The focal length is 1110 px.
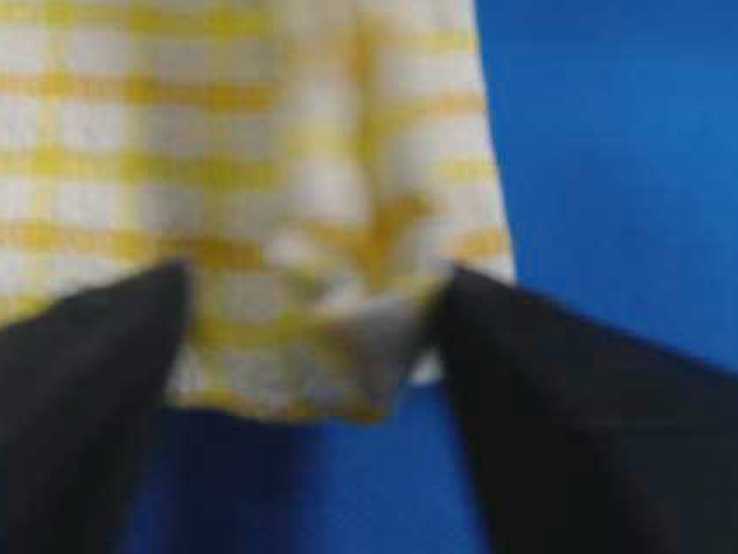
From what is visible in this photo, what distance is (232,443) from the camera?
0.179 metres

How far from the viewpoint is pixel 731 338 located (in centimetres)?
20.1

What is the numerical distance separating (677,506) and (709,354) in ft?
0.375

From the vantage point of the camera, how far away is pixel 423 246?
0.503 ft

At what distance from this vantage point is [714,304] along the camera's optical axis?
20.2cm

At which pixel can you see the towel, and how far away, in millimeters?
(21, 91), 179 millimeters

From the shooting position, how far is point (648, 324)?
198 millimetres

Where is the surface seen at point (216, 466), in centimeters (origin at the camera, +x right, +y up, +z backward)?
(-2.4, -3.0, -17.7)

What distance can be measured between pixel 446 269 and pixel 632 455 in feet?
0.211

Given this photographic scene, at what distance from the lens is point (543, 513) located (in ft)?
0.371

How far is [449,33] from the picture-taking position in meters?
0.191

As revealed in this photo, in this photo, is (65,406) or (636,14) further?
(636,14)

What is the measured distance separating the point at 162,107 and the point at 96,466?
0.073 metres

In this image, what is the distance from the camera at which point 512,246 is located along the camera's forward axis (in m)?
0.197

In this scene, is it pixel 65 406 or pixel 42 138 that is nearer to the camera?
pixel 65 406

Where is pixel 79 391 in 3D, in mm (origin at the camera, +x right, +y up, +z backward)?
(-30, -12, -114)

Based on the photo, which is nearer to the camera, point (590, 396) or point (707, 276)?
point (590, 396)

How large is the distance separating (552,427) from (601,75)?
0.119m
